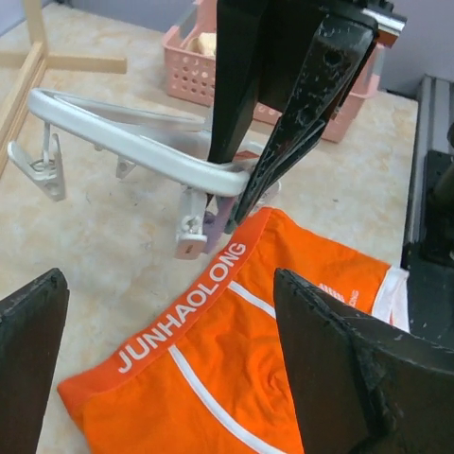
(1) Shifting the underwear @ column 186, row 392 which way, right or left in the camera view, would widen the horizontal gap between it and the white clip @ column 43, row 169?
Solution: right
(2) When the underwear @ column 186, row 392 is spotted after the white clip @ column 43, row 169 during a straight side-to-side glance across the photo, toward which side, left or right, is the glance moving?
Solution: right
